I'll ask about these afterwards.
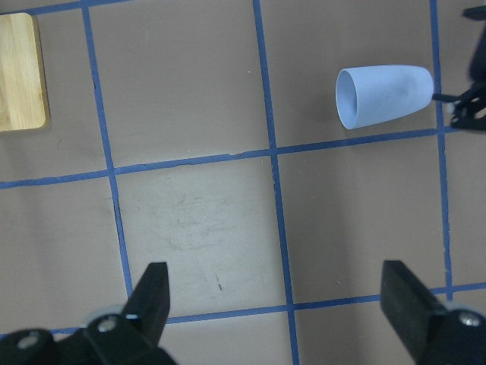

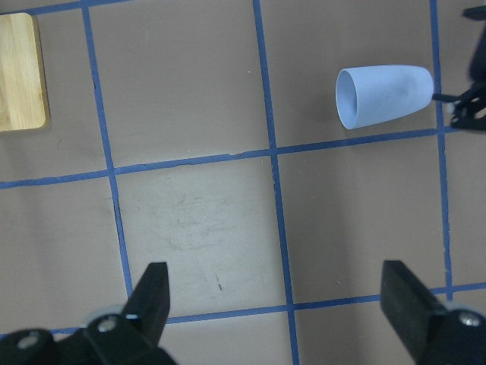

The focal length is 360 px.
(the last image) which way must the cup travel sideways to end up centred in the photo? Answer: left
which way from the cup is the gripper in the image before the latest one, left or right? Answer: left
